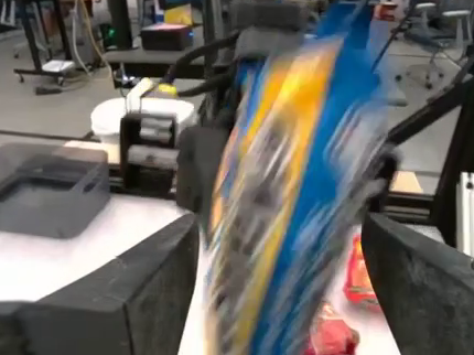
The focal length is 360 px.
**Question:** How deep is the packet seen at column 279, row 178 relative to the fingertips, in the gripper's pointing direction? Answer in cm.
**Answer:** Approximately 0.5 cm.

